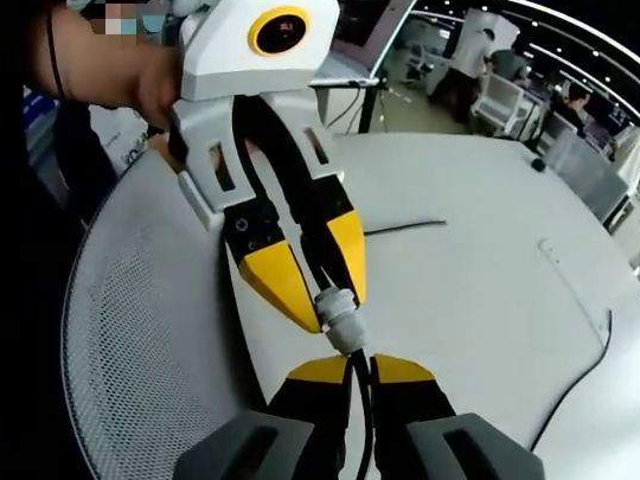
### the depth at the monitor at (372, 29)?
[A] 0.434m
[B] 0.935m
[A]

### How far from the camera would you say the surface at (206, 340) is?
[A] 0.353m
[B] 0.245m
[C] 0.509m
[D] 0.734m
[B]

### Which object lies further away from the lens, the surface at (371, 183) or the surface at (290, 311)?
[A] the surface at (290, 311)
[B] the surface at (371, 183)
[B]

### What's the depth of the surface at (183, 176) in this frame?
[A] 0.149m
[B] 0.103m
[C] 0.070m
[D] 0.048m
[B]

